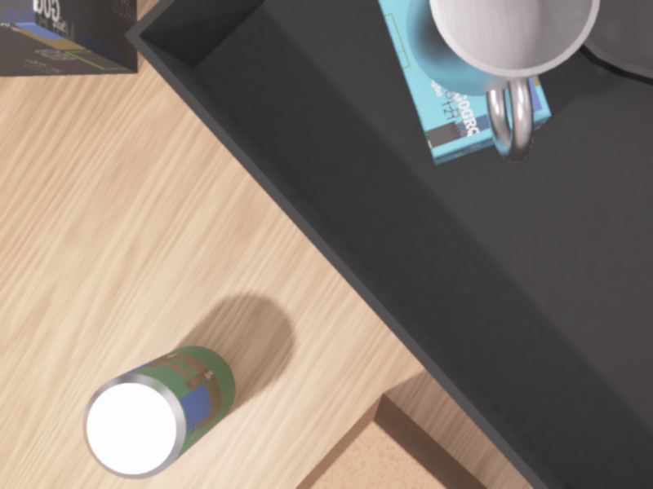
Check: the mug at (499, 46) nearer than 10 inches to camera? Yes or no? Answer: No
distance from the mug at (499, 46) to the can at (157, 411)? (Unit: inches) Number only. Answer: 10.0
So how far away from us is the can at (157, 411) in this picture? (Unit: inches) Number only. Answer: 20.5
